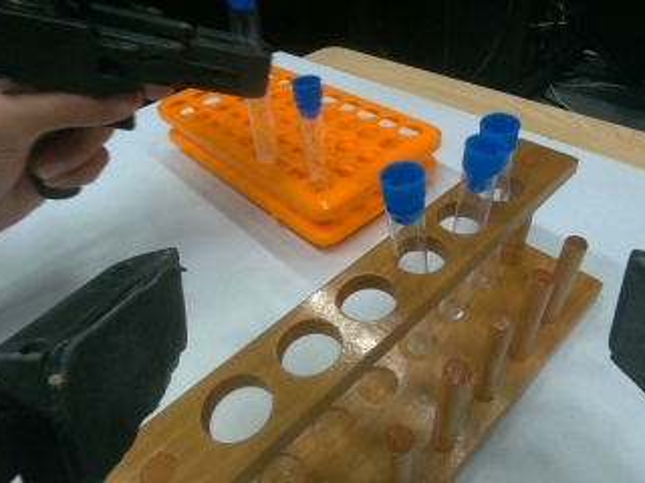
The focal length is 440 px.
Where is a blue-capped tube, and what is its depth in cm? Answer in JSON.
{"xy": [307, 83], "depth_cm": 23.8}
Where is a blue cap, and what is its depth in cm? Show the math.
Pixel: (402, 176)
Endpoints: (402, 162), (402, 222)
Size in pixels = 222 - 162 = 60 px
Real size ≈ 2.2 cm
Depth = focal length * real size / size in pixels = 440 * 2.2 / 60 = 16.1 cm
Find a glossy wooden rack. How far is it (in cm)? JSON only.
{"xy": [460, 379], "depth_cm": 15.1}
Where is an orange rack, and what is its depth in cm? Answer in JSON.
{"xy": [375, 135], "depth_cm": 33.4}
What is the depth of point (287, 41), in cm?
142.3
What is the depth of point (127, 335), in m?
0.068
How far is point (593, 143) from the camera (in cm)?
41.5
